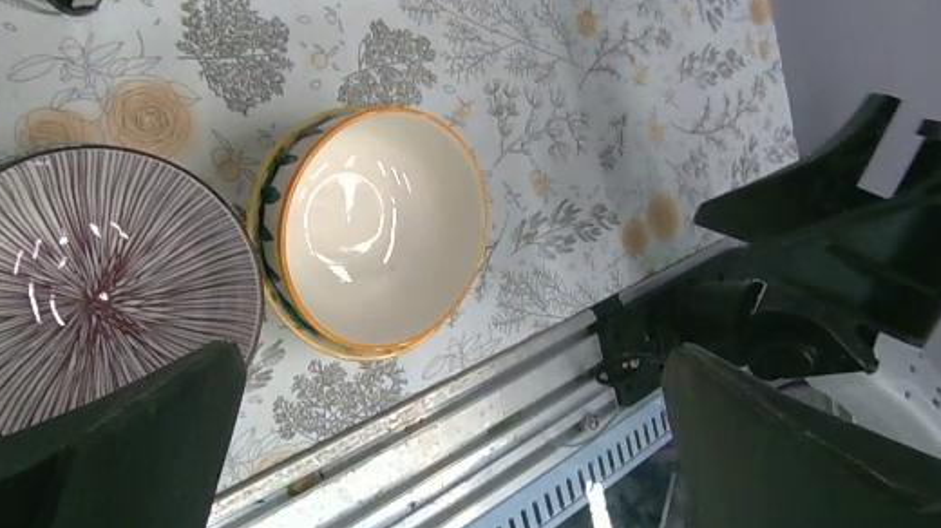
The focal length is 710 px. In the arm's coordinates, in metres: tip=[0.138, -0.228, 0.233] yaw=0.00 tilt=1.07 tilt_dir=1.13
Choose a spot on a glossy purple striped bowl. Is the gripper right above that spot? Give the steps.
Glossy purple striped bowl: at (84, 266)
Where the gripper would land: (181, 323)
Error right in the image ≈ -0.036 m
Error up in the image ≈ 0.024 m
Image right, in the arm's axes = (cos(yaw), sin(yaw)) = (cos(0.00), sin(0.00)) = (1.000, 0.000)
Image up, in the arm's axes = (-sin(yaw), cos(yaw)) = (0.000, 1.000)
Move = error right × image right + error up × image up = -0.036 × (1.000, 0.000) + 0.024 × (0.000, 1.000) = (-0.036, 0.024) m
Goal = tip + move = (0.138, -0.228) + (-0.036, 0.024) = (0.102, -0.204) m
Distance to move = √((-0.036)² + 0.024²) = 0.043 m
Lined up (within 0.02 m)? 0.043 ≥ 0.02, so no
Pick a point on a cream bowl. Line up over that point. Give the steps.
Cream bowl: at (377, 212)
Where the gripper would land: (181, 323)
Error right in the image ≈ 0.093 m
Error up in the image ≈ 0.054 m
Image right, in the arm's axes = (cos(yaw), sin(yaw)) = (cos(0.00), sin(0.00)) = (1.000, 0.000)
Image up, in the arm's axes = (-sin(yaw), cos(yaw)) = (0.000, 1.000)
Move = error right × image right + error up × image up = 0.093 × (1.000, 0.000) + 0.054 × (0.000, 1.000) = (0.093, 0.054) m
Goal = tip + move = (0.138, -0.228) + (0.093, 0.054) = (0.231, -0.174) m
Distance to move = √(0.093² + 0.054²) = 0.108 m
Lined up to begin with (within 0.02 m)? 0.108 ≥ 0.02, so no
